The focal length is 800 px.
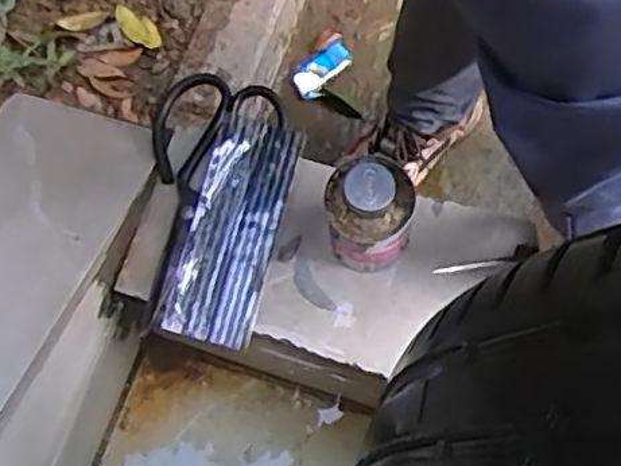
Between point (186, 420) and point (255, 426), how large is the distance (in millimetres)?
62

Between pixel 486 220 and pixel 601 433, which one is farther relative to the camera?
pixel 486 220

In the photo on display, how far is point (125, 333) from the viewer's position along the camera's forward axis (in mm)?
690

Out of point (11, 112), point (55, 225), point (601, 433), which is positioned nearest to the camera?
point (601, 433)

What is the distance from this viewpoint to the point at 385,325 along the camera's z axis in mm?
621

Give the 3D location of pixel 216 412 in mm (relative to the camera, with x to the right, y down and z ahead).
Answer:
(-85, 163, 720)

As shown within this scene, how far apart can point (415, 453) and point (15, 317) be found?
14.14 inches

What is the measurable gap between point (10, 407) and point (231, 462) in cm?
23.9

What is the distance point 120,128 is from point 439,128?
413mm

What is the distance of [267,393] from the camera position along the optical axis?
28.73 inches

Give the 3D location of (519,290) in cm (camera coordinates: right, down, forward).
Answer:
(7.7, 2.1, 29.5)

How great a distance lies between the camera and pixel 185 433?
71.0 centimetres

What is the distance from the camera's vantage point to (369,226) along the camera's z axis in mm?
549

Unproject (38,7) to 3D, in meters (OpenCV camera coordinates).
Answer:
(-0.350, -0.290, 1.028)

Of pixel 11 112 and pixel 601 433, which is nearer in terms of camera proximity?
pixel 601 433

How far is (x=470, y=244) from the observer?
63.3 centimetres

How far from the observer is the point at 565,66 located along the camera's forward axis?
0.381 metres

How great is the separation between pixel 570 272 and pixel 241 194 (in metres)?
0.398

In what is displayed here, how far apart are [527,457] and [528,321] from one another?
0.054m

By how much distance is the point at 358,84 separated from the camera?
1101 millimetres

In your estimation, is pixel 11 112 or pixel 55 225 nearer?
pixel 55 225

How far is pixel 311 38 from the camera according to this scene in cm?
113.2

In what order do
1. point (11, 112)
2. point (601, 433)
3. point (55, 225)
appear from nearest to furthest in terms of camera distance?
1. point (601, 433)
2. point (55, 225)
3. point (11, 112)
